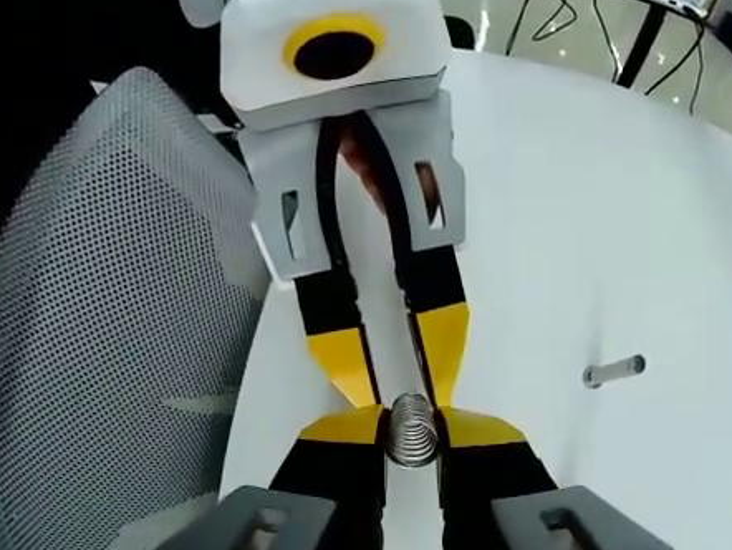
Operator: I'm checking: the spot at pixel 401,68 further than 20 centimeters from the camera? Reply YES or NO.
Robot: NO.
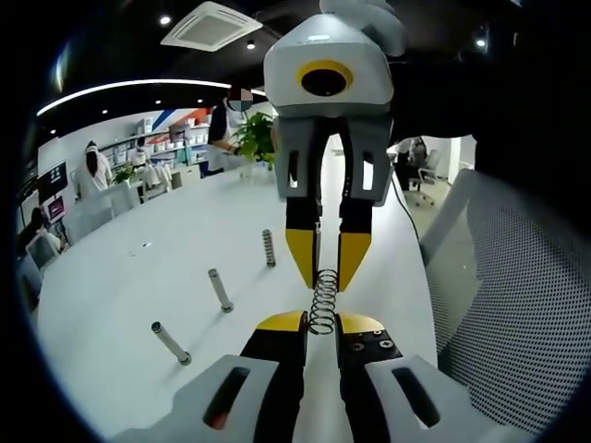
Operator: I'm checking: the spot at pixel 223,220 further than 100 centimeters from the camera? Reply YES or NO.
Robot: NO.
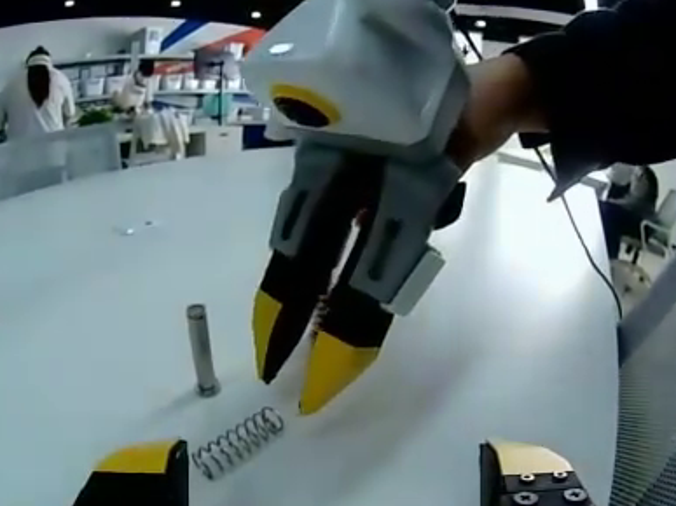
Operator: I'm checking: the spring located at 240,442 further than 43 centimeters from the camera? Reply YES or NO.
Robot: NO.
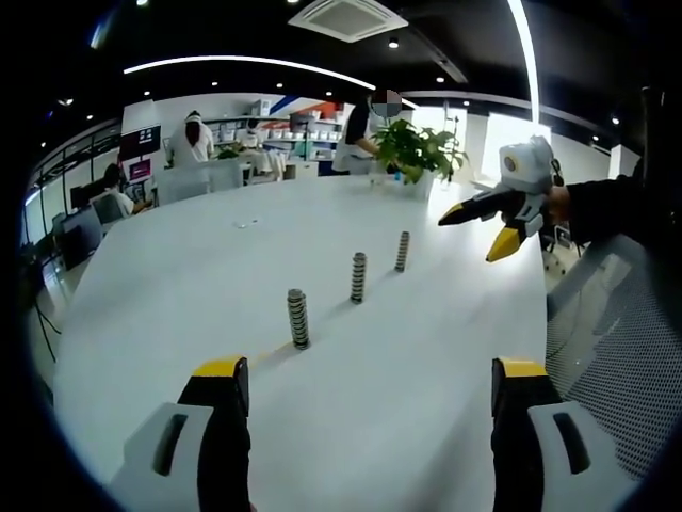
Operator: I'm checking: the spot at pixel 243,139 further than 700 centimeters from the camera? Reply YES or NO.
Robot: NO.
